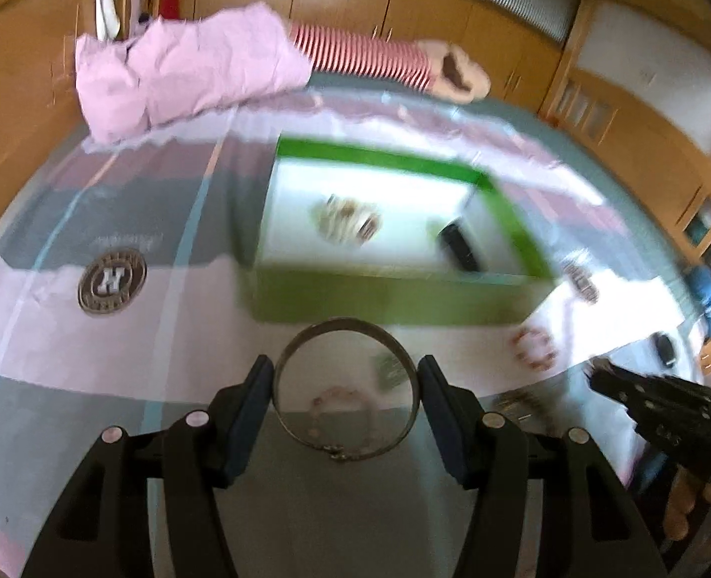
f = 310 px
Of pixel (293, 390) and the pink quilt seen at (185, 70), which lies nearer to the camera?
pixel (293, 390)

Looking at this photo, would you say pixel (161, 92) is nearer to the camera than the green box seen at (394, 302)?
No

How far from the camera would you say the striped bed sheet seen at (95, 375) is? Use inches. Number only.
6.9

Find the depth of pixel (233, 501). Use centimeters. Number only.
15.6

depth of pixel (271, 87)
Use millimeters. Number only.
559

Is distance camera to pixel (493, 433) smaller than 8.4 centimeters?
Yes

